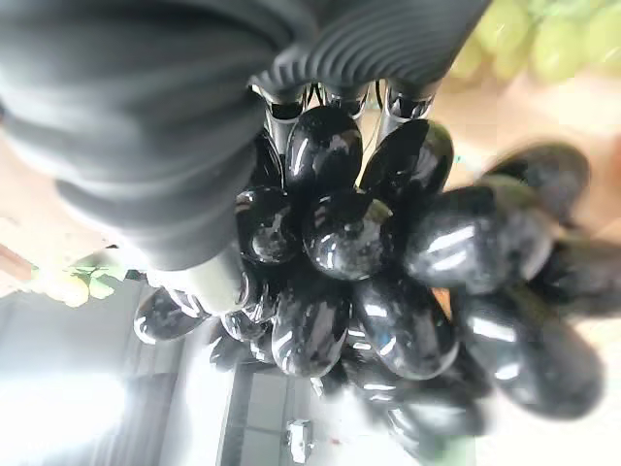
From the camera, how far is point (190, 104)?
Options: 2.7 centimeters | 8.7 centimeters | 4.8 centimeters
-> 4.8 centimeters
Depth comparison between point (478, 431) and point (198, 220): which is farther?
Options: point (198, 220) | point (478, 431)
-> point (478, 431)
is point (552, 299) nearer to camera compared to point (388, 122)
Options: Yes | No
-> Yes
What's the distance from my viewpoint to point (218, 285)?
Options: 12.2 centimeters | 5.3 centimeters | 8.1 centimeters
-> 8.1 centimeters
In this photo, does point (401, 304) lie less than 4 centimeters from the point the shot was taken from?
Options: Yes | No
-> No
What's the length of the vector from point (218, 285) to point (552, 299)?
Options: 14.3 centimeters | 8.2 centimeters
-> 8.2 centimeters
